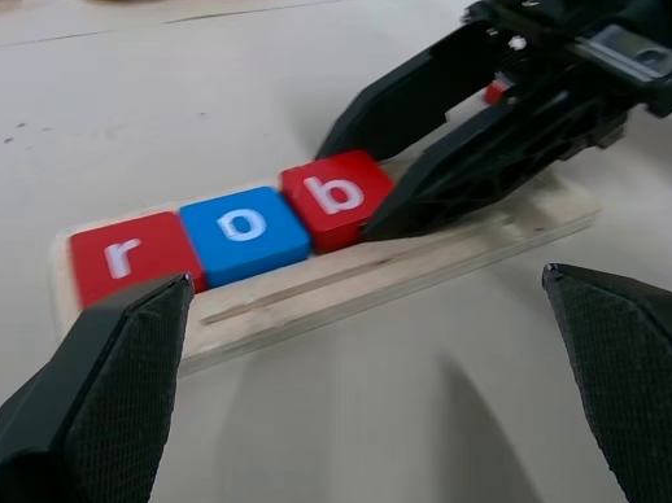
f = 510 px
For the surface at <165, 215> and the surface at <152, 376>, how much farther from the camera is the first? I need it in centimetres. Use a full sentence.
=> The depth of the surface at <165, 215> minus the depth of the surface at <152, 376> comes out to 7.4 cm.
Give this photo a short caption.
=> Robot gripper placing lettered blocks
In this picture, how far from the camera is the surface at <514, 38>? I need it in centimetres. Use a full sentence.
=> The surface at <514, 38> appears at a camera distance of 16.6 cm.
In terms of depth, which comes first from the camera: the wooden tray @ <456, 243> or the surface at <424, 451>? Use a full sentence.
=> Of the wooden tray @ <456, 243> and the surface at <424, 451>, the shallower in depth is the surface at <424, 451>.
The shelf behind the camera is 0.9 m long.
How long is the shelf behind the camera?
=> The shelf behind the camera is 0.9 m long.
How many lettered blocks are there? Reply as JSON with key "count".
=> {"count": 3}
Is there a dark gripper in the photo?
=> Yes, there is.
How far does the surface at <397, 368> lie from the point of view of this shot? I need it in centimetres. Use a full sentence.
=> The range from the camera to the surface at <397, 368> is 12.9 cm.
